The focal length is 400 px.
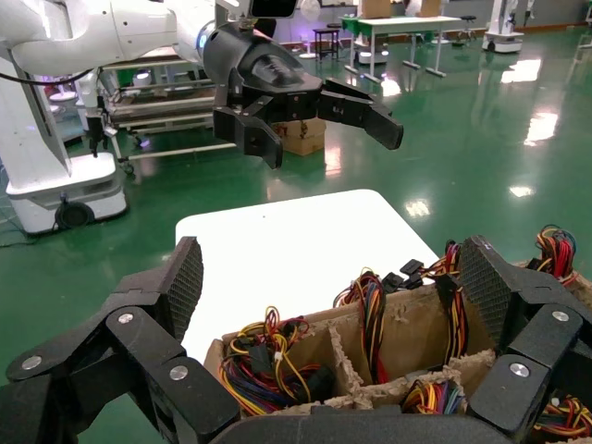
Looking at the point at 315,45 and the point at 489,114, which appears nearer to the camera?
the point at 489,114

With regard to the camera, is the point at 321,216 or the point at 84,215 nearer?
the point at 321,216

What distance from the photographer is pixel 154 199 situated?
247.6 cm

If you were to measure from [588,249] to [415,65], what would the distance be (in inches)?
147.18

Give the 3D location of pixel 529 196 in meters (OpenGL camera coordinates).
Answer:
(1.377, 0.149, -2.342)

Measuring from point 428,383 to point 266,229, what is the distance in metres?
0.726

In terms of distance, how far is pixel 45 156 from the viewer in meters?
1.972

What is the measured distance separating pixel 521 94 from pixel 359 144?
2.082 meters

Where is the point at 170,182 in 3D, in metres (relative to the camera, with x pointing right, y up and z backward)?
(-0.814, 0.255, -2.639)

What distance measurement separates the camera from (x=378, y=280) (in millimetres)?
415

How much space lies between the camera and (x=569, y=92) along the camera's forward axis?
13.039ft

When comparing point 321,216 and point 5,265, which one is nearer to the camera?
point 321,216

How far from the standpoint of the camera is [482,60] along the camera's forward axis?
5.142 meters

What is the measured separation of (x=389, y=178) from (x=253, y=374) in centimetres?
233.2

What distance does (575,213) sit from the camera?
2.179 meters

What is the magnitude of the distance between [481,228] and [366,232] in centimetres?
134.7

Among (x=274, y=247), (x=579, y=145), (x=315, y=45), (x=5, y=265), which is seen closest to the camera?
(x=274, y=247)

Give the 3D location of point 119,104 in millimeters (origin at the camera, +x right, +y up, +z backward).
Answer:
(-1272, 851, -2932)

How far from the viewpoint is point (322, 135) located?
3038mm

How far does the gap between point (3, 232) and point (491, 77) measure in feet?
15.506

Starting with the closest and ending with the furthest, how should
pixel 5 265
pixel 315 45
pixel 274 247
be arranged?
pixel 274 247
pixel 5 265
pixel 315 45

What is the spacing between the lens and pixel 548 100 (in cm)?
377.5

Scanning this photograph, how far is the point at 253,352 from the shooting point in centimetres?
39.3
